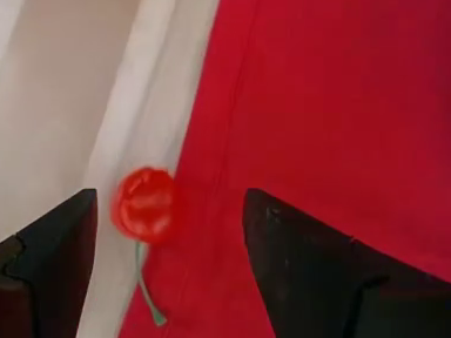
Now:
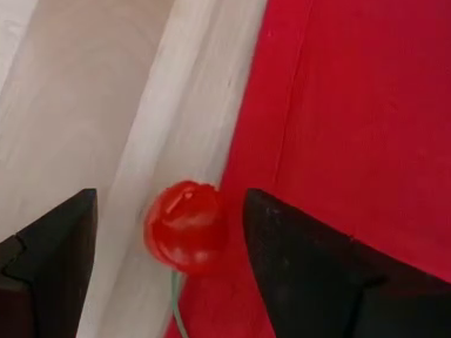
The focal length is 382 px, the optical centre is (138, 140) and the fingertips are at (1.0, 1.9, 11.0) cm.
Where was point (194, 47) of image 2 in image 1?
[153, 57]
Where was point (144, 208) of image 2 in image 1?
[111, 191]
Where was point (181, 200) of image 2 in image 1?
[141, 183]
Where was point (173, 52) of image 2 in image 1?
[135, 61]
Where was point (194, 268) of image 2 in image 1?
[152, 238]
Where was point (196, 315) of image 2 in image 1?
[156, 279]
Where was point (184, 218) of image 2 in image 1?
[143, 198]
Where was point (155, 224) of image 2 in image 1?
[119, 204]
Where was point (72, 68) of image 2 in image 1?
[48, 76]
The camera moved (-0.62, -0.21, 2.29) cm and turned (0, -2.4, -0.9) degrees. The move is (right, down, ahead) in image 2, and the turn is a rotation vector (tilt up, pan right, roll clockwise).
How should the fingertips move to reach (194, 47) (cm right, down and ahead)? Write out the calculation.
Match in image 1: (153, 57)
Lens distortion: small
Without the rotation = (153, 57) rotated by (0, 2.4, 0.9) degrees = (170, 57)
Shift in x = 170 − 194 = -24 px
Pixels from centre = 170 − 138 = 32 px
Depth = (focal length × move right − pixels from centre × move ahead) / shift = (382 × (-0.62) − 32 × 2.29) / (-24) = (-236.84 − 73.28) / (-24) = -310.12 / (-24) = 12.9 cm
Right of the camera = (x − centre x) × depth / focal length = (194 − 138) × 12.9 / 382 = 1.9 cm
Down from the camera = (y − centre y) × depth / focal length = (47 − 140) × 12.9 / 382 = -3.1 cm
From the fingertips = (right, down, depth) − fingertips = (1.9, -3.1, 12.9) − (1.0, 1.9, 11.0) = (0.9, -5.0, 1.9) cm
Between the fingers? no
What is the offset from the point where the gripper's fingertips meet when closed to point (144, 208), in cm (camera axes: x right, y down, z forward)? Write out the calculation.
Match in image 1: (111, 191)
Lens distortion: small
Without the rotation = (111, 191) rotated by (0, 2.4, 0.9) degrees = (126, 191)
Shift in x = 126 − 144 = -18 px
Pixels from centre = 126 − 138 = -12 px
Depth = (focal length × move right − pixels from centre × move ahead) / shift = (382 × (-0.62) − (-12) × 2.29) / (-18) = (-236.84 − (-27.48)) / (-18) = -209.36 / (-18) = 11.6 cm
Right of the camera = (x − centre x) × depth / focal length = (144 − 138) × 11.6 / 382 = 0.2 cm
Down from the camera = (y − centre y) × depth / focal length = (208 − 140) × 11.6 / 382 = 2.1 cm
From the fingertips = (right, down, depth) − fingertips = (0.2, 2.1, 11.6) − (1.0, 1.9, 11.0) = (-0.8, 0.2, 0.6) cm
Between the fingers? maybe
